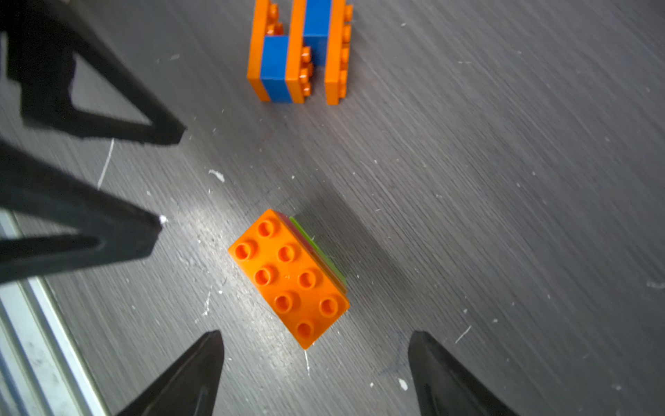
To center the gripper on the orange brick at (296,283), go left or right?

left

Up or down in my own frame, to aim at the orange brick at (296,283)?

up

